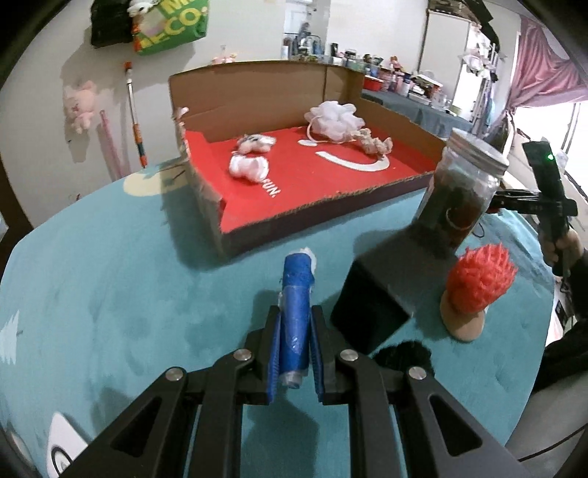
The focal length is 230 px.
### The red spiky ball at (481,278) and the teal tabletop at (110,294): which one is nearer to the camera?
That would be the red spiky ball.

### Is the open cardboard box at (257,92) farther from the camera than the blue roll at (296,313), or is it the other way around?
Looks like the open cardboard box.

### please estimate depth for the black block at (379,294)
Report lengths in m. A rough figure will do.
Approximately 0.10 metres.

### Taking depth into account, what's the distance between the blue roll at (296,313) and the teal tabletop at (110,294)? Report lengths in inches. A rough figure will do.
Just about 7 inches.

